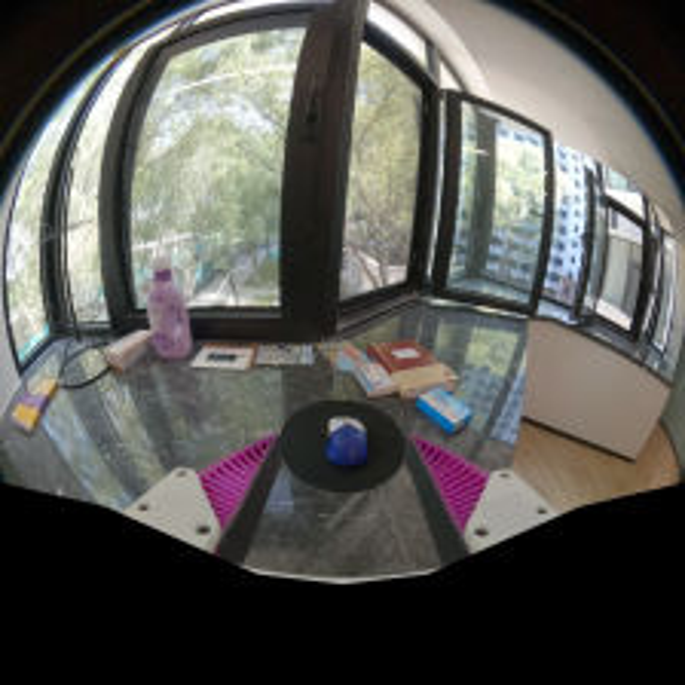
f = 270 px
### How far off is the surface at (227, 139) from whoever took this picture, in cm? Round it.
50 cm

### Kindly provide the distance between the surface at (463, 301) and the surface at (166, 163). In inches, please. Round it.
54 in

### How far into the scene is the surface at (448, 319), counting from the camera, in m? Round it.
1.06 m

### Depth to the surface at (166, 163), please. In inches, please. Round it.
20 in

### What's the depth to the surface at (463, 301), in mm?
1239 mm

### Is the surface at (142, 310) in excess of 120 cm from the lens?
Nope

